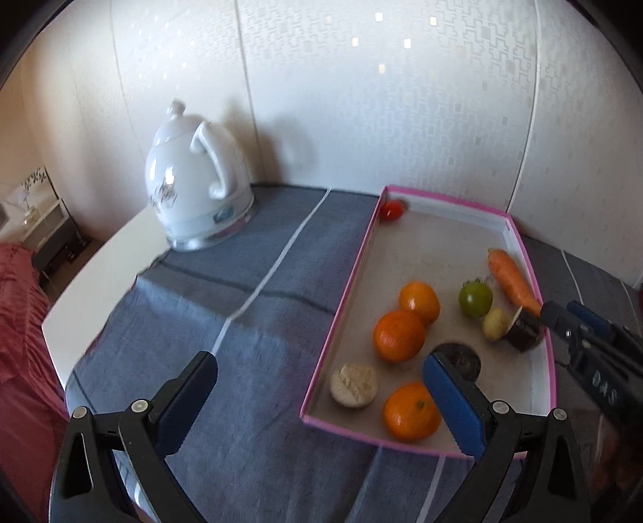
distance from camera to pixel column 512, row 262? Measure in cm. Estimated at 20.1 cm.
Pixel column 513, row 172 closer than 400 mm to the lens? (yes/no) yes
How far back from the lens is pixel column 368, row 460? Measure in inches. 5.1 in or so.
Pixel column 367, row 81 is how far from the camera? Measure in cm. 22.5 cm or so.
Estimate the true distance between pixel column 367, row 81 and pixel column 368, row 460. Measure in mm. About 376 mm, straight-line.
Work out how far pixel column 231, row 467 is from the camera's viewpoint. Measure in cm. 12.9 cm.
